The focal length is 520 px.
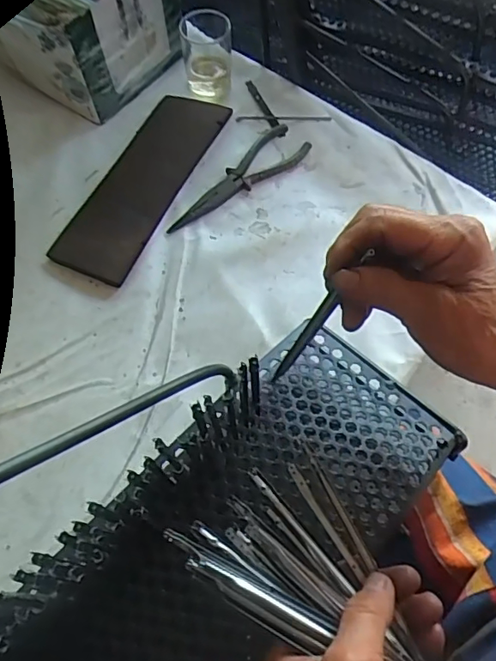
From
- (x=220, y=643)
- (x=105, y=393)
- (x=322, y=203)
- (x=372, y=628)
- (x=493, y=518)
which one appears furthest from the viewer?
(x=322, y=203)

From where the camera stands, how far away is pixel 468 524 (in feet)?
1.33

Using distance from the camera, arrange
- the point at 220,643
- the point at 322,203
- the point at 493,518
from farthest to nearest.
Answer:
1. the point at 322,203
2. the point at 493,518
3. the point at 220,643

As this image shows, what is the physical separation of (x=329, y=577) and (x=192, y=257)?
0.33m

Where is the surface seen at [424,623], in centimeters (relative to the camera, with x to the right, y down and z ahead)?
(9.2, 15.2, 27.3)

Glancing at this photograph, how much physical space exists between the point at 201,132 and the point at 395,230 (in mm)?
394

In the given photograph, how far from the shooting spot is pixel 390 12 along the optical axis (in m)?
0.57

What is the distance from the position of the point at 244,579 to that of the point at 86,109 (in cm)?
54.7

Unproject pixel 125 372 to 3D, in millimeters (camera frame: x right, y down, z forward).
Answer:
(-110, 38, 470)

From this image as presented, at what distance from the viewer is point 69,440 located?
0.26 metres

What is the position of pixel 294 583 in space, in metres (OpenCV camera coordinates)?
(0.025, 0.135, 0.280)

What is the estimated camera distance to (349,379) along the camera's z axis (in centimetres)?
38.8

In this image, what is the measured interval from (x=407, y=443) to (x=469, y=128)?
511mm

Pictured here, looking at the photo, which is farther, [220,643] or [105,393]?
[105,393]

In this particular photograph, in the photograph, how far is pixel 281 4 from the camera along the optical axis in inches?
25.10

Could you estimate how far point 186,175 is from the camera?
22.53 inches

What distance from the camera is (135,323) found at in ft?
1.61

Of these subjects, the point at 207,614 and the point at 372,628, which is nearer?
the point at 372,628

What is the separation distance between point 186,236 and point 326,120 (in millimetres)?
230

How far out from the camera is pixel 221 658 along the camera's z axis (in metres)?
0.29

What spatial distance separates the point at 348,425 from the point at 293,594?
4.96 inches

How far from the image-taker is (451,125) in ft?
2.29

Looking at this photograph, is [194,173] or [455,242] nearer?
[455,242]
